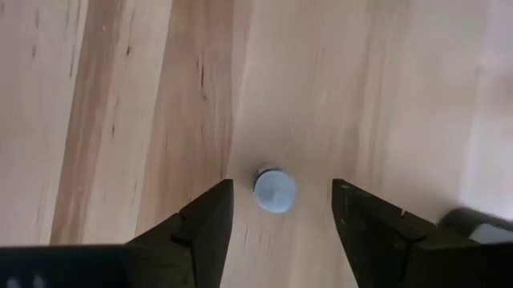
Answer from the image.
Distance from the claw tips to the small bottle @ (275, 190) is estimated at 0.6cm.
